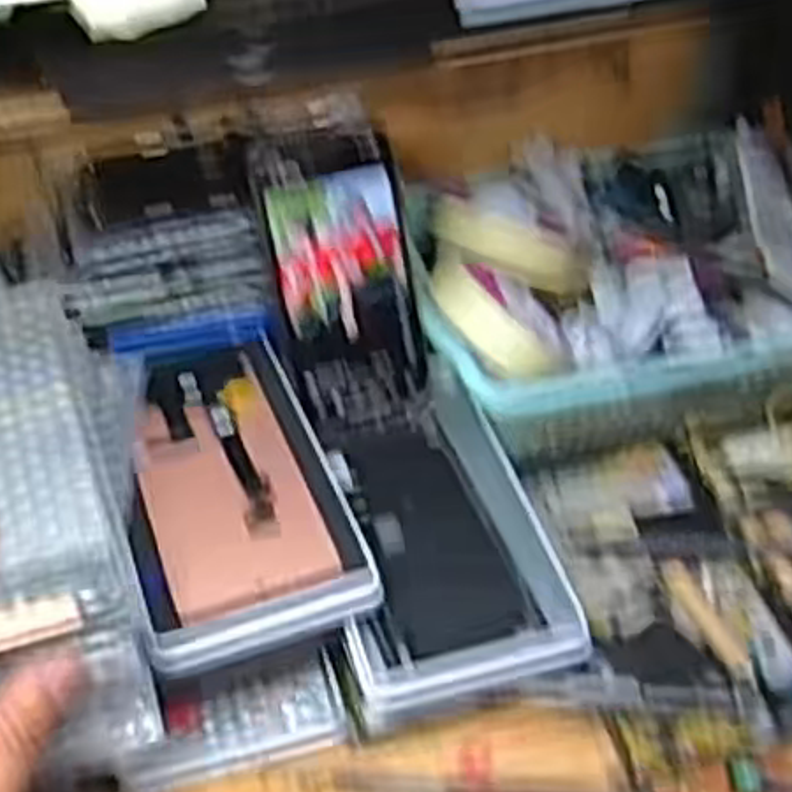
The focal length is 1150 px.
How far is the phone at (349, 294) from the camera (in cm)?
59.7
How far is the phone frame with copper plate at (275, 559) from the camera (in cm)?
54.1
